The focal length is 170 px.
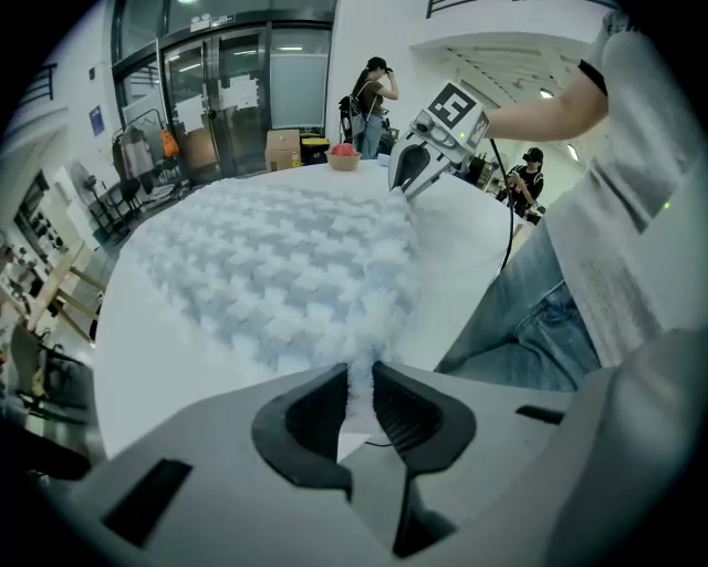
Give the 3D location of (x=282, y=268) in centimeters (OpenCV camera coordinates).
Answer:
(-8.2, -1.3, 17.8)

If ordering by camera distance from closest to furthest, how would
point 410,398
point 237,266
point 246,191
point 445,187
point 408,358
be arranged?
point 410,398
point 408,358
point 237,266
point 246,191
point 445,187

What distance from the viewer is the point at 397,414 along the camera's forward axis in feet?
0.25

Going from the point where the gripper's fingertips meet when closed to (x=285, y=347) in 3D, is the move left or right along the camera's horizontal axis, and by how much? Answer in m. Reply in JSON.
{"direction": "left", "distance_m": 0.069}

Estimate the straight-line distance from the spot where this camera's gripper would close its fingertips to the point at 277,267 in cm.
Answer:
13.7

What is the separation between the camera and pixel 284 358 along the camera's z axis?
0.13m

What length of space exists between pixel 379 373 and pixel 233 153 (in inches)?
148.18

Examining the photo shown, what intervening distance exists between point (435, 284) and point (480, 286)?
0.08m

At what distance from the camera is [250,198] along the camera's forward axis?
0.920 feet

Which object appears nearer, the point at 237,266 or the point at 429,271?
the point at 237,266

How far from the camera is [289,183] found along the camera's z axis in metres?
0.36

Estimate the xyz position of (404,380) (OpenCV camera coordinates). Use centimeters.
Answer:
(2.6, 5.3, 7.9)

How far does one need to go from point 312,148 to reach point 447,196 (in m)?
2.71

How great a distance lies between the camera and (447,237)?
288 millimetres

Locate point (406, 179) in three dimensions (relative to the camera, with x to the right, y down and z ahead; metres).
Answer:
(0.091, -0.179, 0.267)

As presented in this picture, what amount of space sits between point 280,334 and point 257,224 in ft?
0.59

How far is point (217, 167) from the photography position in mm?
2172

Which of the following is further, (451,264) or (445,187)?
(445,187)

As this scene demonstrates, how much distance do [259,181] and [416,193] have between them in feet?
1.26

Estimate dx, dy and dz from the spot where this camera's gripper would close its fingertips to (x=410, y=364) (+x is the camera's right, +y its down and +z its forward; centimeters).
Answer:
(4.4, 2.7, 3.4)

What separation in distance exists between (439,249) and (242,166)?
368.2 centimetres

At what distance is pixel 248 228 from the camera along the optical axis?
0.22m

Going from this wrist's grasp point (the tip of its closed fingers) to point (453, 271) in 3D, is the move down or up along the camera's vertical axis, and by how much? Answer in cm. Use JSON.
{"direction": "up", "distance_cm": 6.6}

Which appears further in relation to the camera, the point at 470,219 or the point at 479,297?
the point at 470,219

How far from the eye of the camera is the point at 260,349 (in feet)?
0.42

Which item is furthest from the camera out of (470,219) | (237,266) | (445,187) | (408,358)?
(445,187)

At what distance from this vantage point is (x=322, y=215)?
0.863ft
